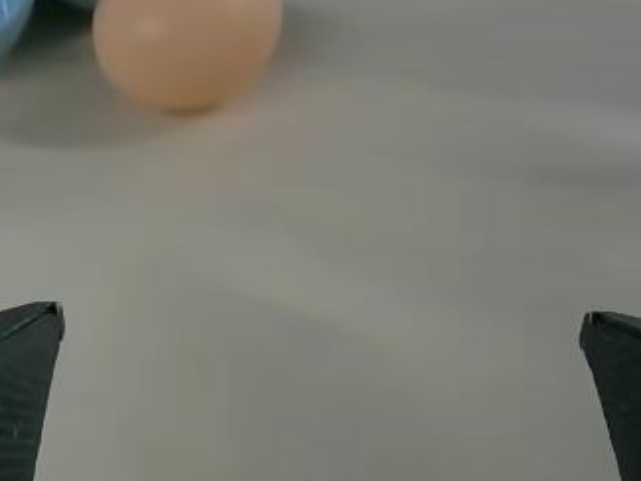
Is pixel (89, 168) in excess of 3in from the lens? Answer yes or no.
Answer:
Yes
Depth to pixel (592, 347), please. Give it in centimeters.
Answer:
10.3cm
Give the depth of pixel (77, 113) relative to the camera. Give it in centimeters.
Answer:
18.7cm
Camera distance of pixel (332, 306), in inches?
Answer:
5.9in
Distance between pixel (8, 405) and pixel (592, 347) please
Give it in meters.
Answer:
0.072m
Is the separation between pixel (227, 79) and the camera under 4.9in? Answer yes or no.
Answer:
No
